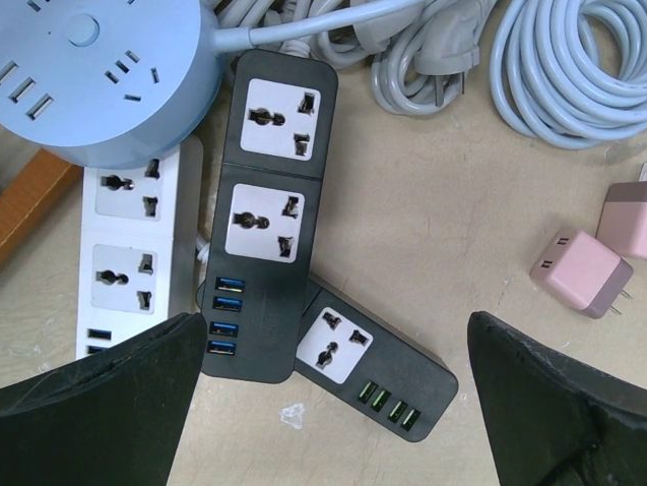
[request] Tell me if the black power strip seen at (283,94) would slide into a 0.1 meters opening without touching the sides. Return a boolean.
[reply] true
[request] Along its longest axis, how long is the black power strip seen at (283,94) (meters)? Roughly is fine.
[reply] 0.16 meters
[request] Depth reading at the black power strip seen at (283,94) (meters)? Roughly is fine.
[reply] 0.21 meters
